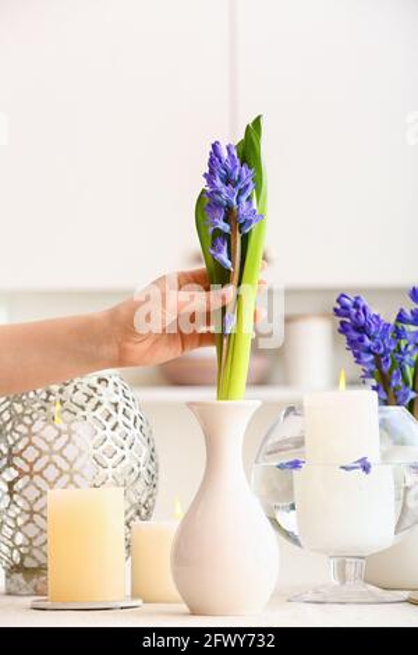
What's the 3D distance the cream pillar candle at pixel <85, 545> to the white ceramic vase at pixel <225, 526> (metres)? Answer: Around 0.17 m.
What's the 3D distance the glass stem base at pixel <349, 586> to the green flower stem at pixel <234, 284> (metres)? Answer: Around 0.31 m.
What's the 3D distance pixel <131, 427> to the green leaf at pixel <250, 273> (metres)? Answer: Around 0.33 m.
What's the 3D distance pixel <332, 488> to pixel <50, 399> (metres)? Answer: Around 0.36 m.
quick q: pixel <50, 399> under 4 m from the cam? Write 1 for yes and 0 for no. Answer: 1
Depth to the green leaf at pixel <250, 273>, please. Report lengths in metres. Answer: About 1.59 m from the camera.
